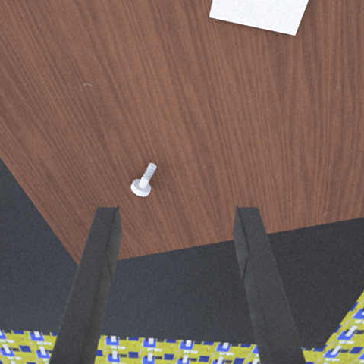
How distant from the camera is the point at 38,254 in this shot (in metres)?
0.401

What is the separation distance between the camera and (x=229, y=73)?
0.866 ft

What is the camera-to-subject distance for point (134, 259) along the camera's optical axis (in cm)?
40.6

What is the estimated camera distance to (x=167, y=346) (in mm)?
2110

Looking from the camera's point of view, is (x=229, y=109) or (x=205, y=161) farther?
(x=205, y=161)

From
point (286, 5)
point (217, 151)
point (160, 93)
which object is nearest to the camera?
point (286, 5)

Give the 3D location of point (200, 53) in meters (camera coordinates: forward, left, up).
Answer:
(0.255, -0.015, 0.101)

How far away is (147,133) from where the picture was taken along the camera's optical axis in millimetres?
298

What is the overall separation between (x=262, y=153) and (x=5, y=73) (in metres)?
0.234

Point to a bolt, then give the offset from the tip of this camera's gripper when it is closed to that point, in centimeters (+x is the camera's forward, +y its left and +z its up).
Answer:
(141, 184), offset (18.6, 3.7, 1.3)

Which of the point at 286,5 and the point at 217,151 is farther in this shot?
the point at 217,151

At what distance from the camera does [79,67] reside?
0.859 feet

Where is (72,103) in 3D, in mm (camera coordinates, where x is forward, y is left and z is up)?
(280, 95, 68)

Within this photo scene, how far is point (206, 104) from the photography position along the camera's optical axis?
0.919ft

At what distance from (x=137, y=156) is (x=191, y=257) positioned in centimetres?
15.9

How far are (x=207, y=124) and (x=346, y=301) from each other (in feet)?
1.126

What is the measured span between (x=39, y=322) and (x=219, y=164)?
1.277ft

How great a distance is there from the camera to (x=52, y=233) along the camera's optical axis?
1.241ft
